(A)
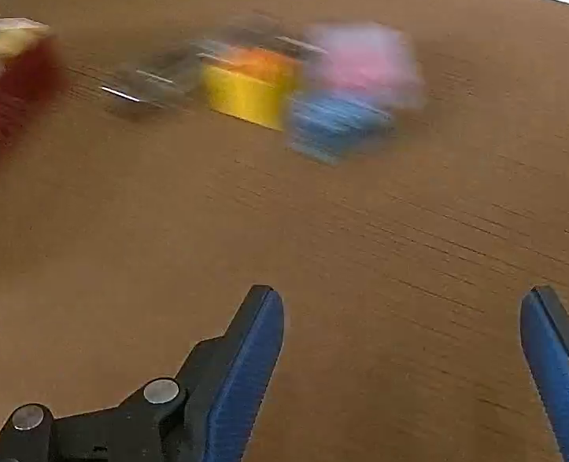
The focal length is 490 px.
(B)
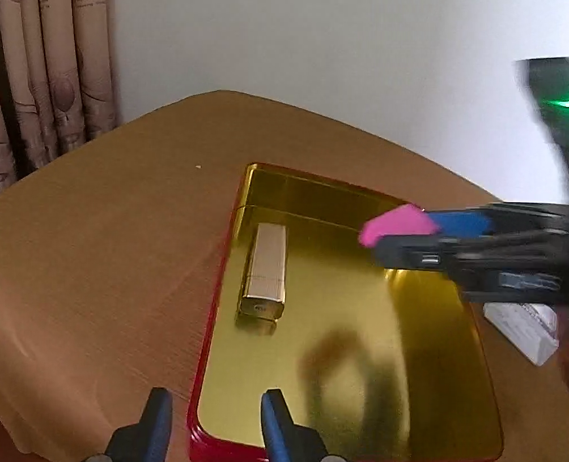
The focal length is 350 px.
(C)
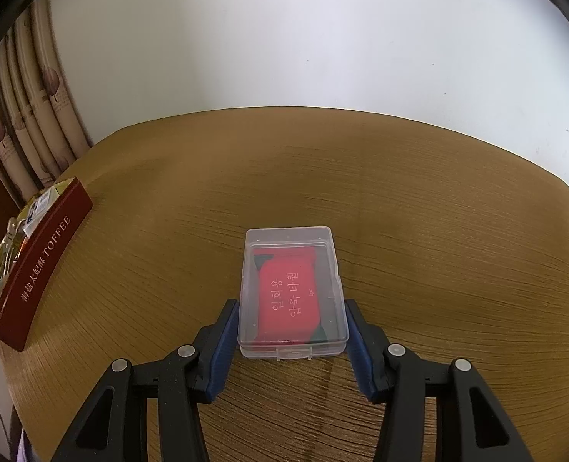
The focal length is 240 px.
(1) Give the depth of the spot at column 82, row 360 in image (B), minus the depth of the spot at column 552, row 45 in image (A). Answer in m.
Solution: -0.180m
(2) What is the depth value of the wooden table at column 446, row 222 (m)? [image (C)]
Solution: 0.217m
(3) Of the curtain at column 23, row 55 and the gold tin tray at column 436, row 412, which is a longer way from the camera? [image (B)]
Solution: the curtain
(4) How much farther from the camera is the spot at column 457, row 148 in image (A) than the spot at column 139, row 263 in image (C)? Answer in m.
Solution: 0.102m
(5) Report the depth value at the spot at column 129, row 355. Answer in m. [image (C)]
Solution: 0.140m
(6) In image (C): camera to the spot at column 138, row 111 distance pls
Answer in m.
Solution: 0.535m
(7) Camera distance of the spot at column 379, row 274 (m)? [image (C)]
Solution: 0.183m
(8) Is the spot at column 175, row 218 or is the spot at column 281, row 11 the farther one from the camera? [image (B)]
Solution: the spot at column 281, row 11
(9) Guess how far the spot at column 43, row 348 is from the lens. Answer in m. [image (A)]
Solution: 0.230m
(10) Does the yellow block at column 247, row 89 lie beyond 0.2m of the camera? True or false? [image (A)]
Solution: true
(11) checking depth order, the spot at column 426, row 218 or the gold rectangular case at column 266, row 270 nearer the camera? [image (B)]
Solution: the spot at column 426, row 218
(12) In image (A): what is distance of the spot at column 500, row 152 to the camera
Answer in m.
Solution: 0.304m
